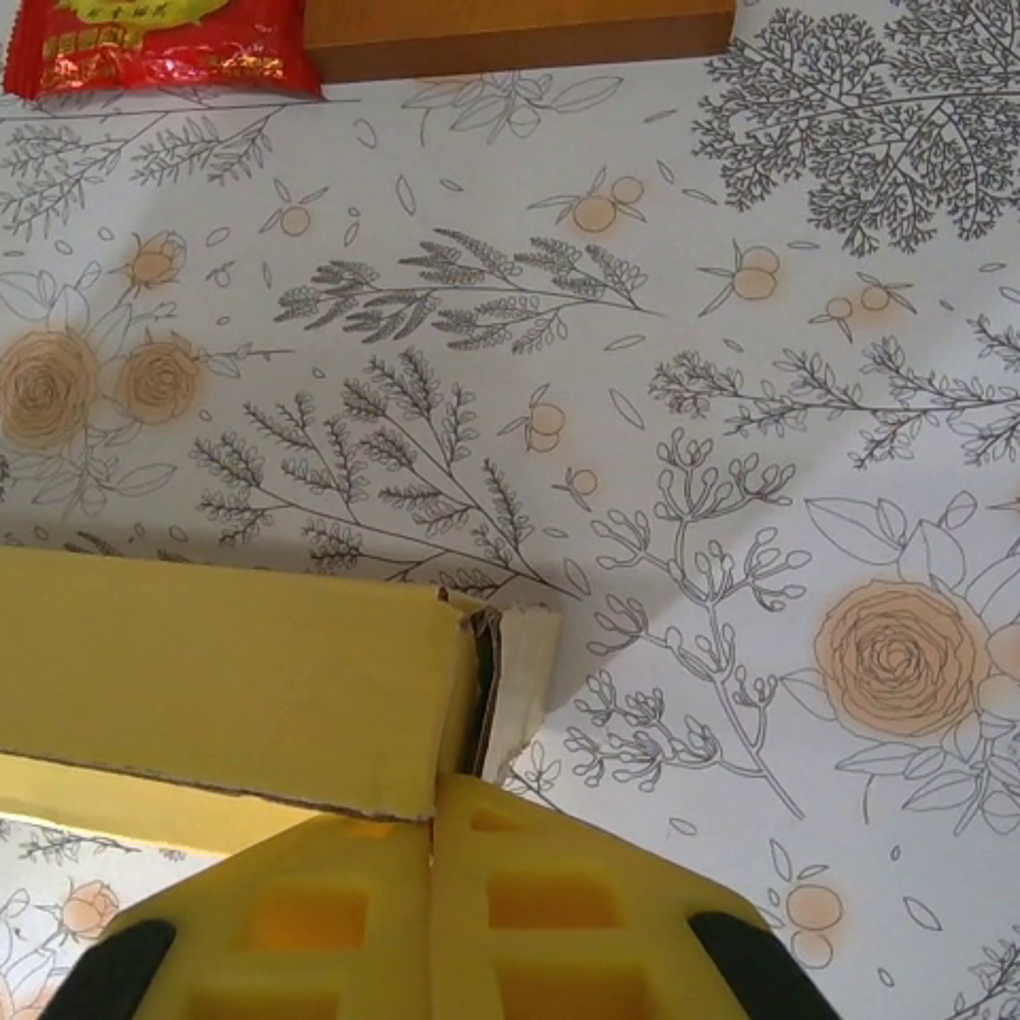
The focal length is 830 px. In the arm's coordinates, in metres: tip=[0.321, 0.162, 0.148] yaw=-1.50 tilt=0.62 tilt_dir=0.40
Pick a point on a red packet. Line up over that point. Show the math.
Red packet: at (158, 47)
Spot straight below the gripper: (532, 716)
Gap right in the image: about -0.104 m
Gap up in the image: about 0.201 m
Image right, in the arm's axes = (cos(yaw), sin(yaw)) = (cos(-1.50), sin(-1.50)) = (0.071, -0.997)
Image up, in the arm's axes = (-sin(yaw), cos(yaw)) = (0.997, 0.071)
Move = gap right * image right + gap up * image up = -0.104 * (0.071, -0.997) + 0.201 * (0.997, 0.071) = (0.193, 0.118) m
New position = tip + move = (0.321, 0.162) + (0.193, 0.118) = (0.514, 0.280) m
Distance to move = sqrt(0.193^2 + 0.118^2) = 0.226 m
Lined up before the move (within 0.02 m)? 0.226 >= 0.02, so no
